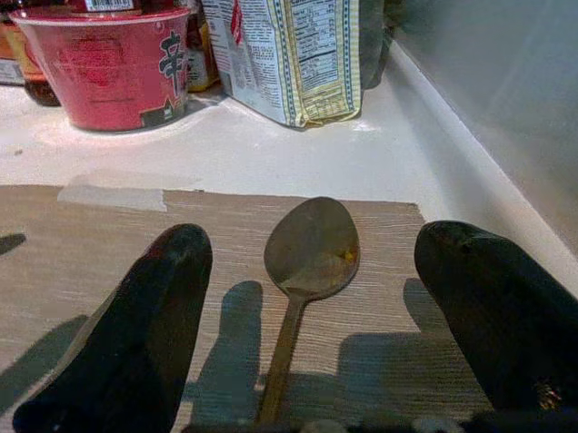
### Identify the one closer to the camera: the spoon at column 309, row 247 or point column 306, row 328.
point column 306, row 328

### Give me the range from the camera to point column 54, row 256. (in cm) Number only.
17.3

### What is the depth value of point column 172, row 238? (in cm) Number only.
8.8

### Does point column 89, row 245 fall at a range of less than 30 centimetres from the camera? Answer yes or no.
Yes.

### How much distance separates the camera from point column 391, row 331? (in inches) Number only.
5.3

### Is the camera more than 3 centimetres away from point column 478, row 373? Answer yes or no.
Yes.

